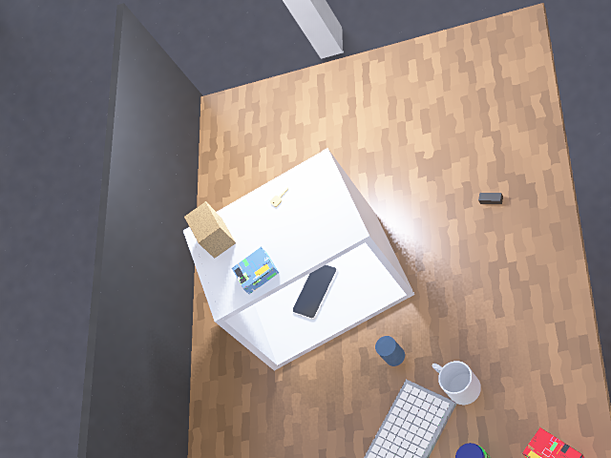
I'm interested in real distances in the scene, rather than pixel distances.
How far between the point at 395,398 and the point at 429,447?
0.140m

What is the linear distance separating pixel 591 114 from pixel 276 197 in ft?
4.892

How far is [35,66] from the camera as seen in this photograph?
466.3 cm

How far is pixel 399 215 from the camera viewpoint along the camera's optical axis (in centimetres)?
262.8

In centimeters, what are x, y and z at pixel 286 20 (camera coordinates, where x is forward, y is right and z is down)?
(419.7, -7.2, -81.2)

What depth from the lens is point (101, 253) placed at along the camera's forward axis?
238.6 centimetres

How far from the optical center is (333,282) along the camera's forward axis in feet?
8.516

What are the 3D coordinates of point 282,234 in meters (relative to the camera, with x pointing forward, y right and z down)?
(2.352, -0.051, 0.011)

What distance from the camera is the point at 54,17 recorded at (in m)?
4.761

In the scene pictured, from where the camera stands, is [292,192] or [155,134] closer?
[292,192]

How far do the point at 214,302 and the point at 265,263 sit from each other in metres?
0.148

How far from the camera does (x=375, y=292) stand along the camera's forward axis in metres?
2.538

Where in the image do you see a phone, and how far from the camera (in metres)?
(314, 292), 2.595 metres

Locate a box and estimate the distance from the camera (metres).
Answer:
[255,270], 2.302 metres

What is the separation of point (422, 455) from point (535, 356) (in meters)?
0.324

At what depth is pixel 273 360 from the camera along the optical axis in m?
2.545

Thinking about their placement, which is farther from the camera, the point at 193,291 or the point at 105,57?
the point at 105,57

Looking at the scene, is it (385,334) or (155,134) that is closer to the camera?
(385,334)

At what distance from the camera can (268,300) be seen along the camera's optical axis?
8.684 feet
